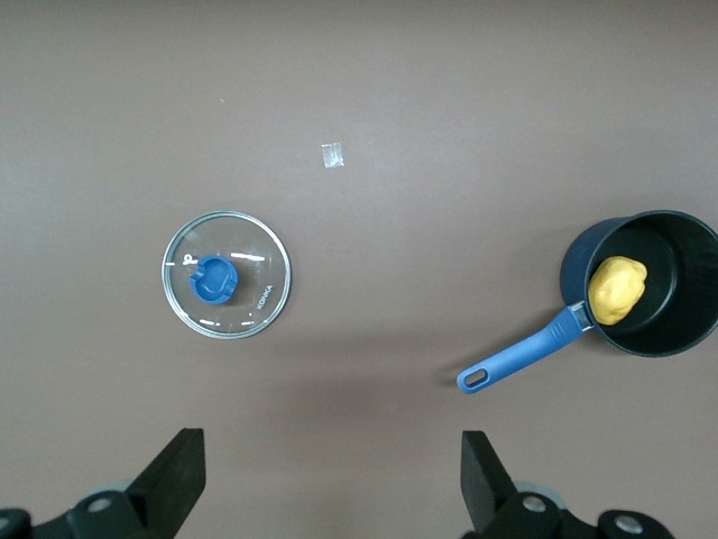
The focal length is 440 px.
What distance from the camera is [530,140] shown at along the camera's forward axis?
561 mm

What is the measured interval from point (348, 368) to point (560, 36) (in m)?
0.511

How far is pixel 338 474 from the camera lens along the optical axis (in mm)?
609

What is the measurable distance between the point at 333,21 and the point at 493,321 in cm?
44.2

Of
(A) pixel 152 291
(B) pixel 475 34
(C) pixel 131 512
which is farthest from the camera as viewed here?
(A) pixel 152 291

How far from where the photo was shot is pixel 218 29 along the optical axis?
1.818 feet

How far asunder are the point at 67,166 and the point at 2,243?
5.50 inches

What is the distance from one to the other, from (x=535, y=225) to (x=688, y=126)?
0.230 meters

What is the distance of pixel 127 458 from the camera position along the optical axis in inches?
24.12

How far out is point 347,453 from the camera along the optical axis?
1.988 feet

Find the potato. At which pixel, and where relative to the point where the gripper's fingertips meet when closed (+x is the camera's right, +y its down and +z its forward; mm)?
[617,289], offset (327, -44, 372)

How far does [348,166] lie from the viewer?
0.569 m

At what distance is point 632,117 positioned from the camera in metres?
0.556

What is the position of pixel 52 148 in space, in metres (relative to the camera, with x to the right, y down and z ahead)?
(-0.413, -0.167, 0.573)

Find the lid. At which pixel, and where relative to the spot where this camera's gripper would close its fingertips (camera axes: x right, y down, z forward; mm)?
[226, 290], offset (-155, -43, 362)

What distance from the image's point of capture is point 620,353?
0.585 metres

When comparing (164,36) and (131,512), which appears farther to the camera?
(164,36)

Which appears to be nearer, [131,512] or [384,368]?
[131,512]

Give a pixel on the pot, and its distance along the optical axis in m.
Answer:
(674, 326), 0.551 m

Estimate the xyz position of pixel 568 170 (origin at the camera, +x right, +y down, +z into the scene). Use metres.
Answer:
(0.268, -0.136, 0.564)
